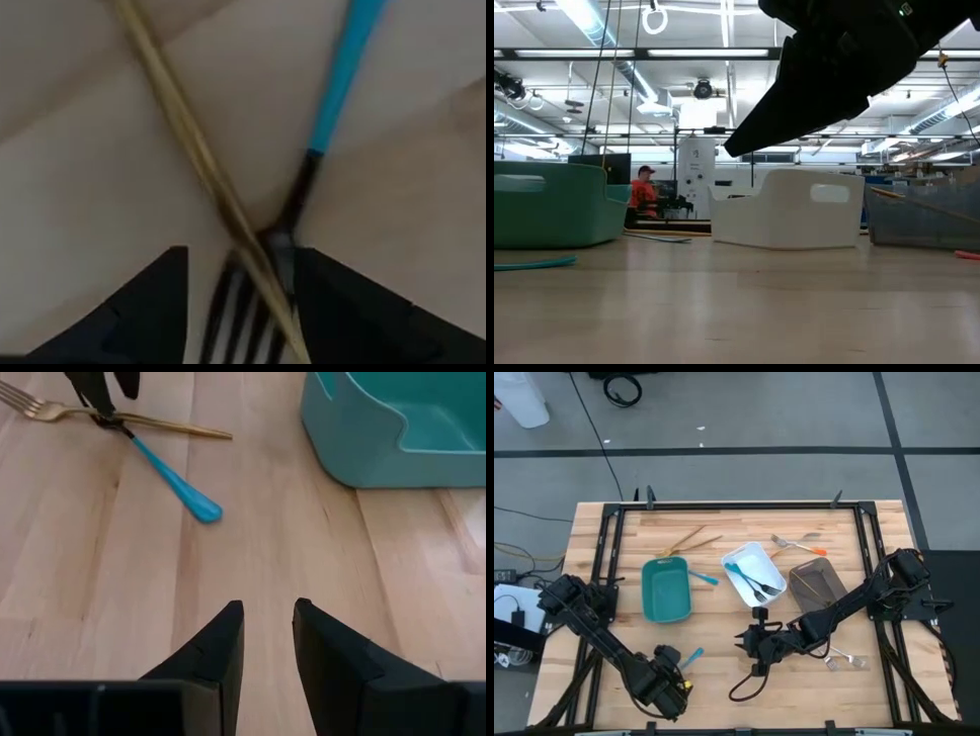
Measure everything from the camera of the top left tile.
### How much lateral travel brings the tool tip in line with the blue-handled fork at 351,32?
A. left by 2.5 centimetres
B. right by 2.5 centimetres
B

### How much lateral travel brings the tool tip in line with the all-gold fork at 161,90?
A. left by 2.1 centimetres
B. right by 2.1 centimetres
A

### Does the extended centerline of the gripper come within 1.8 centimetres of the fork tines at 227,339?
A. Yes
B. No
B

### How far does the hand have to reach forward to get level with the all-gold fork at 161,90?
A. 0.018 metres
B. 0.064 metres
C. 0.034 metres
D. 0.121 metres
A

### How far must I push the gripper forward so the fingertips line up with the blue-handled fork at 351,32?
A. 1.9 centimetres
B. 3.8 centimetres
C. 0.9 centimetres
A

